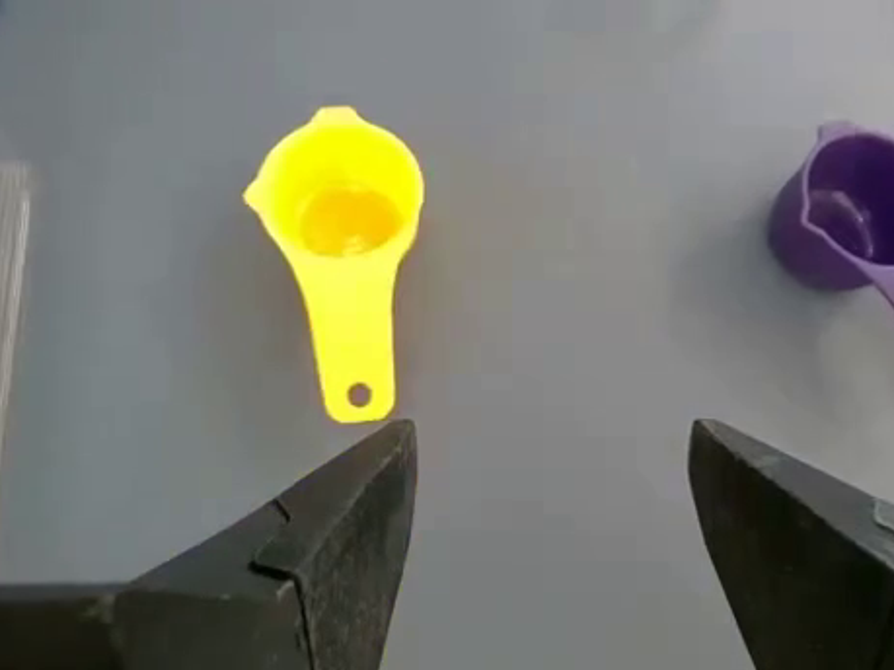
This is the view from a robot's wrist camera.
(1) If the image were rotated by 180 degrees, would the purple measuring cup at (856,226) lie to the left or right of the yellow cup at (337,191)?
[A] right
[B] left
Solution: B
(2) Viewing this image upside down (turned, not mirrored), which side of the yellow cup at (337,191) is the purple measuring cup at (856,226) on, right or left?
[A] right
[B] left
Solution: B
